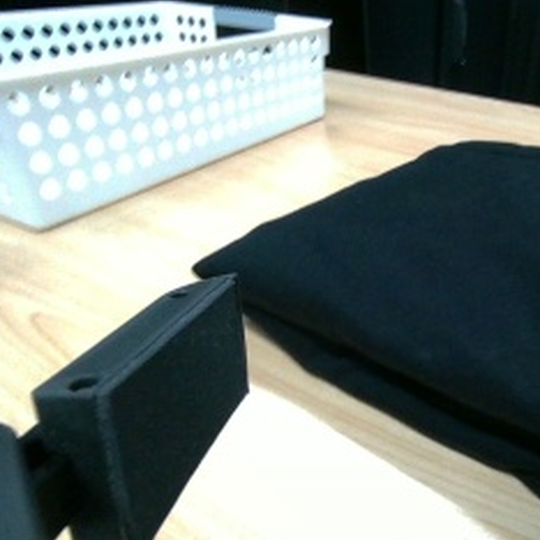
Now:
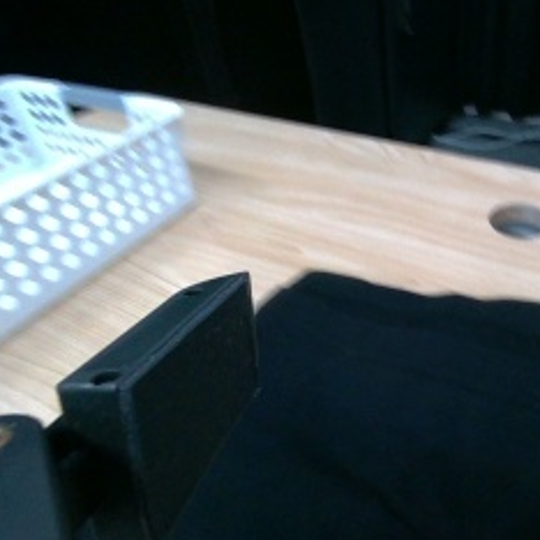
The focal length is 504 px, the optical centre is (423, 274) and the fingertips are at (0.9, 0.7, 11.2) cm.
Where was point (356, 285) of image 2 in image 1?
[507, 146]
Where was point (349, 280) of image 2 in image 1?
[498, 145]
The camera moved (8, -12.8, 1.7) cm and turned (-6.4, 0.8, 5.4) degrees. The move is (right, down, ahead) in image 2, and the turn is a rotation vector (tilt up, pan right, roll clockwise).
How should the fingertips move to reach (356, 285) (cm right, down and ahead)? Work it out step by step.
Match in image 1: (507, 146)
Lens distortion: small
With the camera's turn undone = (507, 146) rotated by (6.4, -0.8, -5.4) degrees = (487, 77)
Parallax in y = 77 - 285 = -208 px
Pixels from centre = 77 - 274 = -197 px
Depth = (focal length × move down - pixels from centre × move ahead) / parallax = (504 × (-12.8) - (-197) × 1.7) / (-208) = (-6451.2 - (-334.9)) / (-208) = -6116.3 / (-208) = 29.4 cm
Right of the camera = (x - centre x) × depth / focal length = (356 - 423) × 29.4 / 504 = -3.9 cm
Down from the camera = (y - centre y) × depth / focal length = (285 - 274) × 29.4 / 504 = 0.6 cm
Offset = (right, down, depth) - fingertips = (-3.9, 0.6, 29.4) - (0.9, 0.7, 11.2) = (-4.8, -0.1, 18.2) cm
Is that point where the fingertips would close? no
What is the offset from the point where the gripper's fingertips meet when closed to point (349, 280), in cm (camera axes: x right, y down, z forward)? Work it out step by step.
Match in image 1: (498, 145)
Lens distortion: small
With the camera's turn undone = (498, 145) rotated by (6.4, -0.8, -5.4) degrees = (478, 77)
Parallax in y = 77 - 280 = -203 px
Pixels from centre = 77 - 274 = -197 px
Depth = (focal length × move down - pixels from centre × move ahead) / parallax = (504 × (-12.8) - (-197) × 1.7) / (-203) = (-6451.2 - (-334.9)) / (-203) = -6116.3 / (-203) = 30.1 cm
Right of the camera = (x - centre x) × depth / focal length = (349 - 423) × 30.1 / 504 = -4.4 cm
Down from the camera = (y - centre y) × depth / focal length = (280 - 274) × 30.1 / 504 = 0.4 cm
Offset = (right, down, depth) - fingertips = (-4.4, 0.4, 30.1) - (0.9, 0.7, 11.2) = (-5.3, -0.3, 18.9) cm
Is that point where the fingertips would close? no
